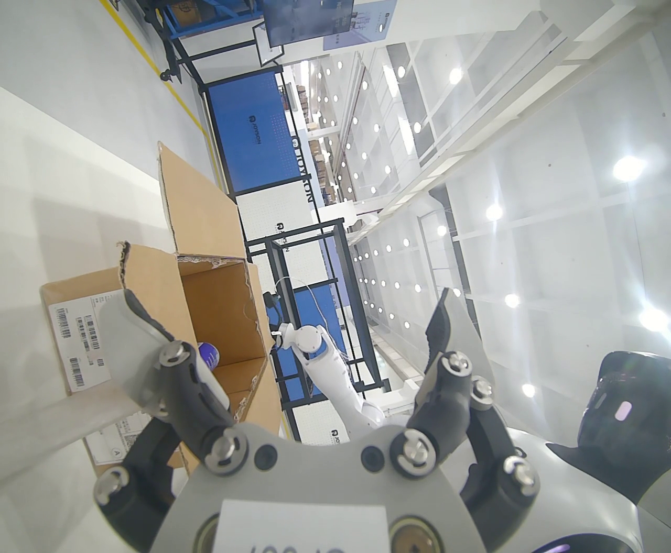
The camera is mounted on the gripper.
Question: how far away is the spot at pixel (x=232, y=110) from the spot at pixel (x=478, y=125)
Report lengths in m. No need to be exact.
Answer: 3.93 meters or so.

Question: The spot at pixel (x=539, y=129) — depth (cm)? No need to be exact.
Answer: Maybe 356 centimeters.

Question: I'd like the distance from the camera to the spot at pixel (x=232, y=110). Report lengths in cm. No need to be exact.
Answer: About 327 centimeters from the camera.

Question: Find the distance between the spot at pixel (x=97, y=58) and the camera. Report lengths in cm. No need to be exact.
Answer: Maybe 130 centimeters.

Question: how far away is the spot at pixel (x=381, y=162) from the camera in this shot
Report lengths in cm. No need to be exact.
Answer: 674 centimeters, roughly.

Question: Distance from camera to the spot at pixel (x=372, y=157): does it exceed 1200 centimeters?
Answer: no

